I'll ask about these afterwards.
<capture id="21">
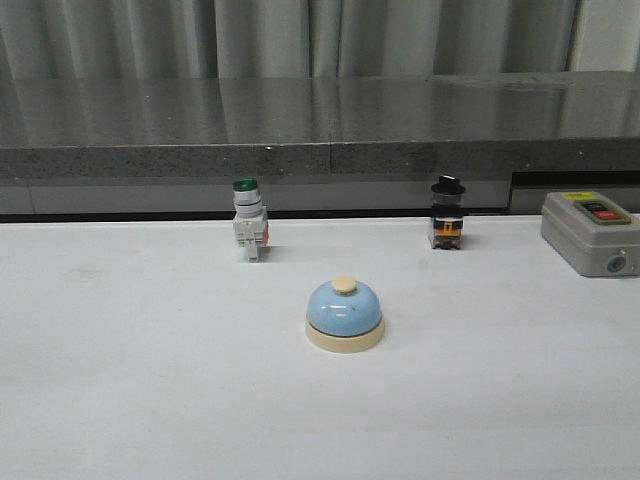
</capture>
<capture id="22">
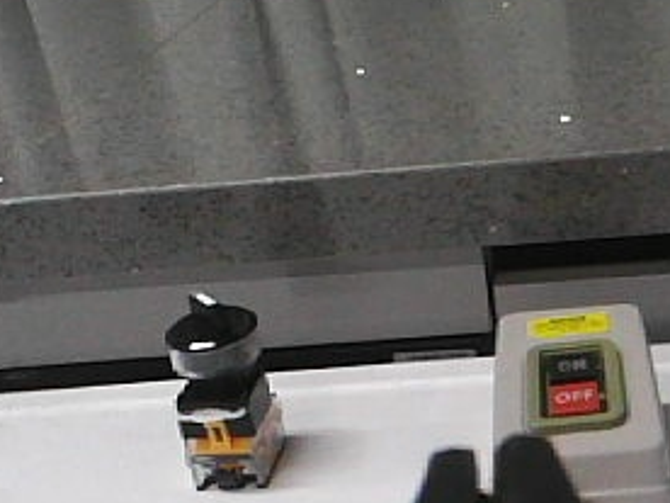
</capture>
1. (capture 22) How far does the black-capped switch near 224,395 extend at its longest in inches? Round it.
3
